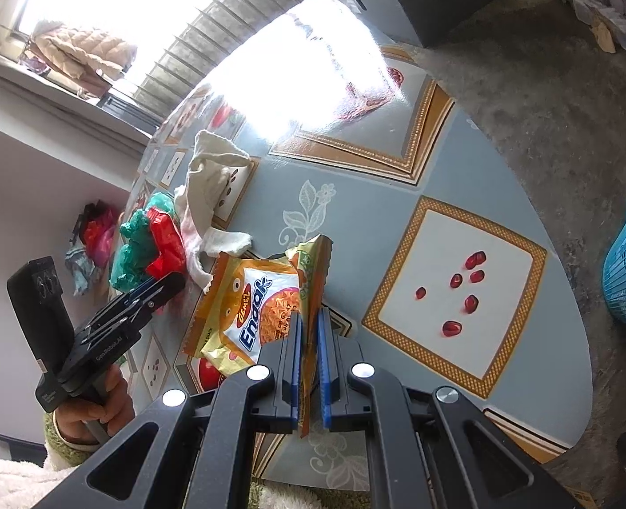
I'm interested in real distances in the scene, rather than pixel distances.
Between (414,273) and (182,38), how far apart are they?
253.1 centimetres

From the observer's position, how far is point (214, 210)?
0.242 metres

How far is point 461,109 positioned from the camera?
12.7 centimetres

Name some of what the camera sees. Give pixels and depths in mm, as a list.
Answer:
- yellow Enaak snack packet (247,310): 157 mm

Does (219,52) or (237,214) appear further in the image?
(219,52)

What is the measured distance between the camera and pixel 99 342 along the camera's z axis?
139 millimetres

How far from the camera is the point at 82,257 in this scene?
1.031 meters

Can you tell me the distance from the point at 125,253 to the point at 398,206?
0.292 m

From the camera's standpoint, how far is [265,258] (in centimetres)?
18.0

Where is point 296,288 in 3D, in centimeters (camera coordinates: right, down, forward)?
(-0.9, 1.8, 14.3)

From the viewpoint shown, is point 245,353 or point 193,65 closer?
point 245,353

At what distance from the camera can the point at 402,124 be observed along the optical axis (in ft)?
0.470

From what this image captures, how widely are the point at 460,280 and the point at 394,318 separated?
0.034 meters

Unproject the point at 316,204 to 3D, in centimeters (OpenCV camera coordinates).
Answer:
(0.2, -3.1, 16.5)

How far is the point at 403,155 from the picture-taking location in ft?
0.451

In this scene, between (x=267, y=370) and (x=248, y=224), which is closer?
(x=267, y=370)

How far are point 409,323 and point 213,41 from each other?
2.508 metres

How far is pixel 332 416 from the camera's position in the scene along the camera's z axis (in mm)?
62
